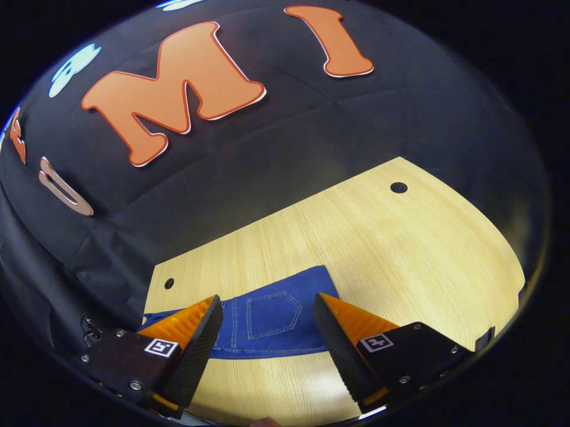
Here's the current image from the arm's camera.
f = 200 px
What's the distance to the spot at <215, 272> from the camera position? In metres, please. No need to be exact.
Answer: roughly 0.51 metres
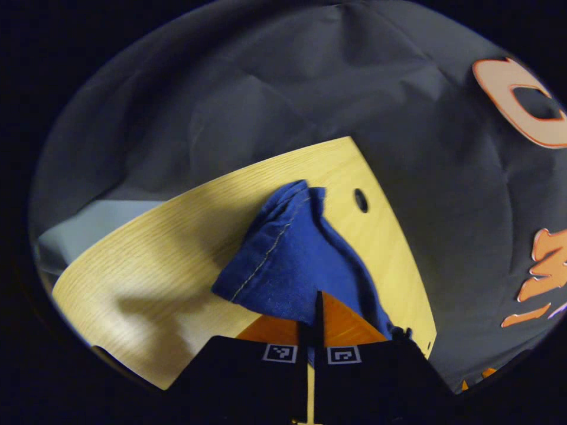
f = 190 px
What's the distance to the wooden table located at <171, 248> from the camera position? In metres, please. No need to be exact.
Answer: roughly 0.13 metres
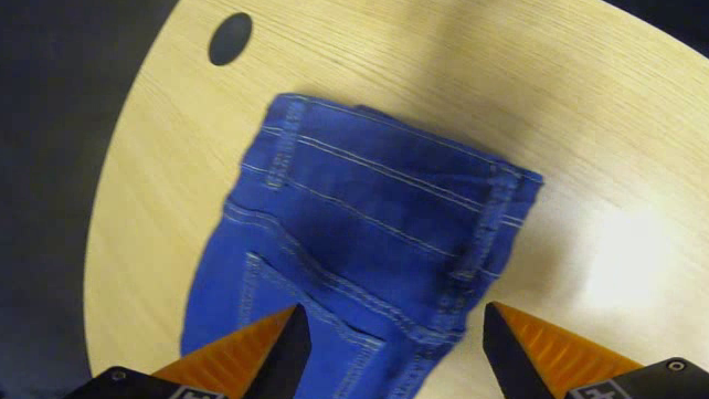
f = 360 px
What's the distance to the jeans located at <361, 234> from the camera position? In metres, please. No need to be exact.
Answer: roughly 0.20 metres
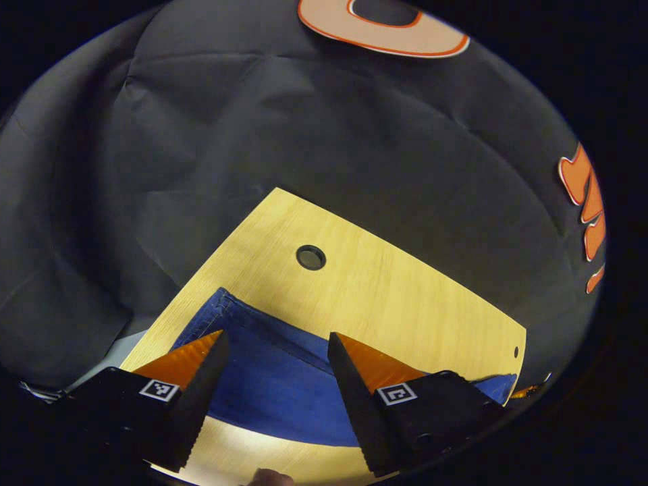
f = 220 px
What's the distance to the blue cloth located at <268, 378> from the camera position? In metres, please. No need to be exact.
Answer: roughly 0.22 metres
